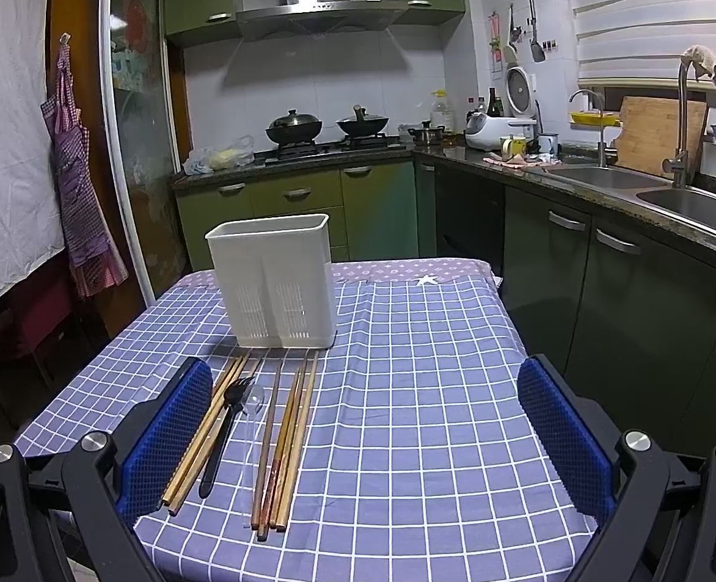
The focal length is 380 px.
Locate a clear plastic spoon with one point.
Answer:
(254, 405)

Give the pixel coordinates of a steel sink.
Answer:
(700, 210)

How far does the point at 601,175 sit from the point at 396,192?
1163 mm

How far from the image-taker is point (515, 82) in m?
1.526

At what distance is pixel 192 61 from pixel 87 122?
1.169 metres

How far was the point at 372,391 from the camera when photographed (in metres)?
0.394

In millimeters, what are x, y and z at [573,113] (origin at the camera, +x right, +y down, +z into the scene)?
(942, -749, 1301)

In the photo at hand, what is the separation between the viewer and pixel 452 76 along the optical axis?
2113 millimetres

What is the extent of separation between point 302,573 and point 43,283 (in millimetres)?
1522

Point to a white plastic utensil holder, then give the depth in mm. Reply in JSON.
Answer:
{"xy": [275, 283], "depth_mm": 435}

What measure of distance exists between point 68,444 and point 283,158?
1828 millimetres

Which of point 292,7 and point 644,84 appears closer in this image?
point 644,84

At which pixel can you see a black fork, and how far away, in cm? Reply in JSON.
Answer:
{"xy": [223, 436], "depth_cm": 34.3}

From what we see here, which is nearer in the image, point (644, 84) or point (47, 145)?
point (644, 84)

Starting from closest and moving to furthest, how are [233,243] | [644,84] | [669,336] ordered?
[233,243], [669,336], [644,84]

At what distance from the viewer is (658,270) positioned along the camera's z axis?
1.836ft

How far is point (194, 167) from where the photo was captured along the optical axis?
1911mm

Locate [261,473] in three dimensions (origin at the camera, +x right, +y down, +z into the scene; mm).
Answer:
(-85, 164, 299)

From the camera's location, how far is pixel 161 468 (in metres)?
0.075

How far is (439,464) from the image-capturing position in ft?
0.968

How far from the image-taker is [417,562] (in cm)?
21.3
